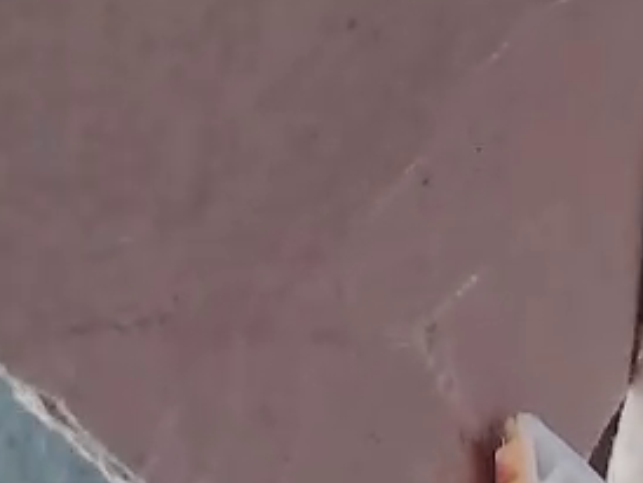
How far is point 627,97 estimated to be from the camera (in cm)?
12.4

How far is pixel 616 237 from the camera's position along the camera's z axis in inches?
5.16

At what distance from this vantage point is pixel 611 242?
13.0 centimetres

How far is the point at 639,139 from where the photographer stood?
12.8 centimetres

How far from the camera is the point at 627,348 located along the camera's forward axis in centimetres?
14.1
